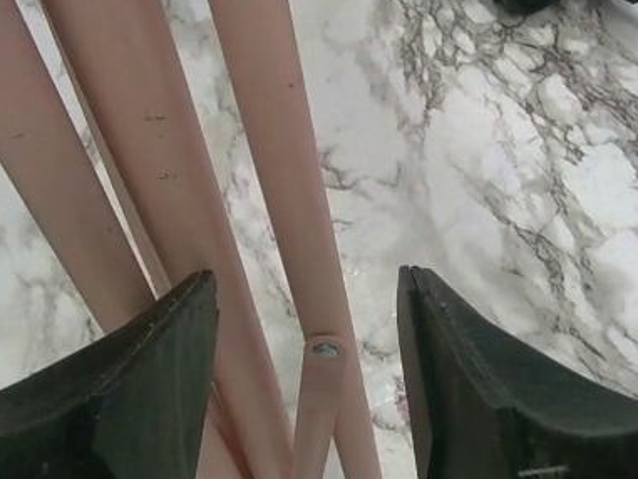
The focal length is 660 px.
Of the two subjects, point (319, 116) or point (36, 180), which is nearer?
point (36, 180)

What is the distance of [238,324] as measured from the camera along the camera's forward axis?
165mm

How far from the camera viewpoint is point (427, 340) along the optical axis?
116 mm

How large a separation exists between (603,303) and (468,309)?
0.795ft

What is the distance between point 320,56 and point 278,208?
0.317 meters

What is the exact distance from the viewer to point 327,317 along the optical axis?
16.8 cm

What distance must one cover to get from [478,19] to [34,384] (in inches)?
16.25

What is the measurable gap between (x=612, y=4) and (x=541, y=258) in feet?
0.677

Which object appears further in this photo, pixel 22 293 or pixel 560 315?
pixel 22 293

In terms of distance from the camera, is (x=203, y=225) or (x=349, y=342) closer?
(x=203, y=225)

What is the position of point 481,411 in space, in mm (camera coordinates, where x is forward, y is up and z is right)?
(75, -19, 18)

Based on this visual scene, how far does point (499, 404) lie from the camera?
73mm

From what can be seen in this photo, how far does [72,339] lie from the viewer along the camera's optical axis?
353 millimetres

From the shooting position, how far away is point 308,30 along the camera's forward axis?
0.447 meters

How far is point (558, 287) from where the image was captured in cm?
33.3

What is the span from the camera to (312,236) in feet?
0.487

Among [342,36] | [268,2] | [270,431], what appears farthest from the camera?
[342,36]

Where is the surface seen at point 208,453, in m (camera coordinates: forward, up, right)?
(0.193, -0.061, -0.032)

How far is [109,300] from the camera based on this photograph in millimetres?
137

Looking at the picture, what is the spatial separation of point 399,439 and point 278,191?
0.204m

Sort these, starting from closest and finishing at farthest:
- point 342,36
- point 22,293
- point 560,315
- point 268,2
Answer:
1. point 268,2
2. point 560,315
3. point 22,293
4. point 342,36

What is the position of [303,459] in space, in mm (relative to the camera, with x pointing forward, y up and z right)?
(211, -69, -5)
